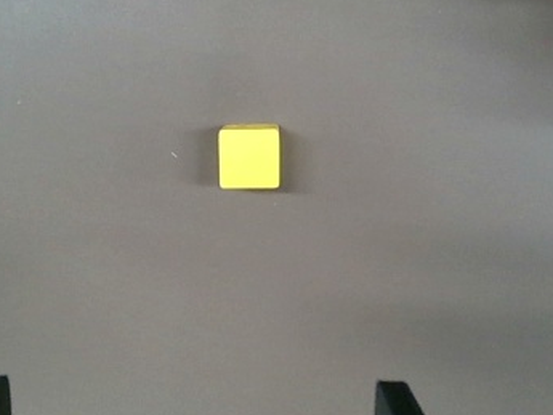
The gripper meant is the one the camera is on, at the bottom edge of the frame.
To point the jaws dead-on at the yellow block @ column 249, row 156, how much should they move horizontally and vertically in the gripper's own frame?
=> Move 2.2 cm right and 3.1 cm up.
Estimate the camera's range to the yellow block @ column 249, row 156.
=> I'd say 51.2 cm.
